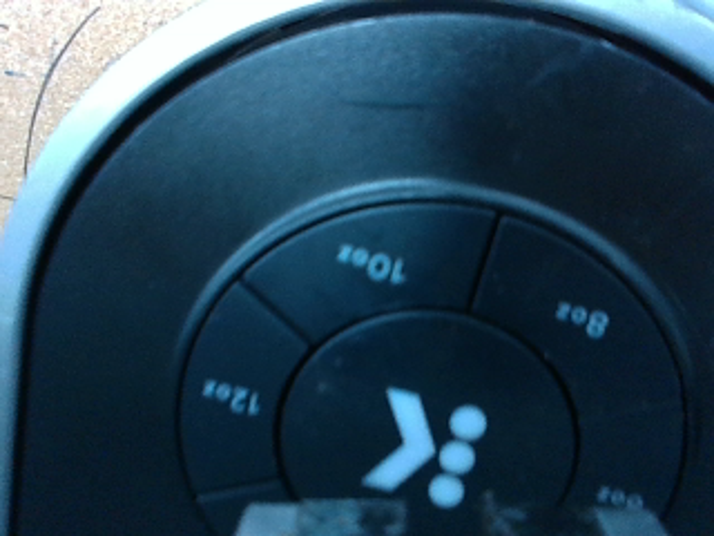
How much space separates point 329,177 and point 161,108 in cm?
2.1

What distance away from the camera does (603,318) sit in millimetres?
82

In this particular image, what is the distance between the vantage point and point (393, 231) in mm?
81

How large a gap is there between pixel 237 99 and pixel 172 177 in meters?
0.012

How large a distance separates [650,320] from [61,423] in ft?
0.256

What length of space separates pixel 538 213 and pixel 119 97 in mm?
50

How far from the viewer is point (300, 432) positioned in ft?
0.296

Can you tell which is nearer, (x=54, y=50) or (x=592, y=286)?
(x=592, y=286)

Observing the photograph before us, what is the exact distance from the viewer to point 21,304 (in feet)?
0.292

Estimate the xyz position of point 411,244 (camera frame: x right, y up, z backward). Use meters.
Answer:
(0.005, 0.003, -0.081)

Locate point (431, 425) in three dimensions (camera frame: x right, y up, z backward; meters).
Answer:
(0.008, -0.020, -0.088)

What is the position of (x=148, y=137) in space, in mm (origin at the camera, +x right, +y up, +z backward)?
(-26, 15, -80)

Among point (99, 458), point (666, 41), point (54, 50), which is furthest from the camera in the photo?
point (54, 50)

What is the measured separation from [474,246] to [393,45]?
0.025 m

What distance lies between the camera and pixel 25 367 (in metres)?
0.092

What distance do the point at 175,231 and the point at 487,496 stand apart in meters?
0.053

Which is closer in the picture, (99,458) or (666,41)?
(666,41)

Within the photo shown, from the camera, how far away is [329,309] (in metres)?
0.085

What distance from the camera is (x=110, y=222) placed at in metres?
0.084

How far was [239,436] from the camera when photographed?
3.59 inches

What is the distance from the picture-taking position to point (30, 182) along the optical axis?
83mm

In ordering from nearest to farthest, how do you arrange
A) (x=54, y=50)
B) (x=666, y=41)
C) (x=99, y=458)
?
1. (x=666, y=41)
2. (x=99, y=458)
3. (x=54, y=50)

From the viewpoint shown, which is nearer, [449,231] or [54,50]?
[449,231]
